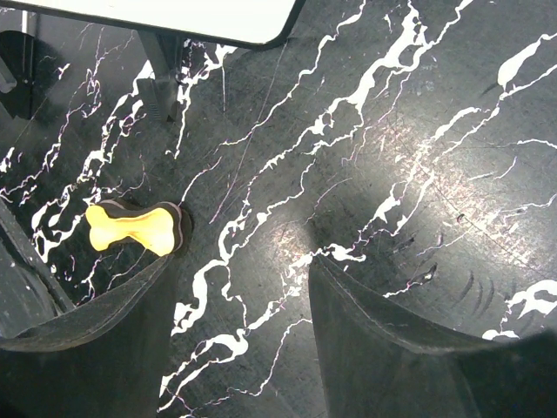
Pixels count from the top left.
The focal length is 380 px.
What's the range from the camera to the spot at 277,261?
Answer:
253 mm
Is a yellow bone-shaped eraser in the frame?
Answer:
yes
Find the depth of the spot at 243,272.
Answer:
260 mm
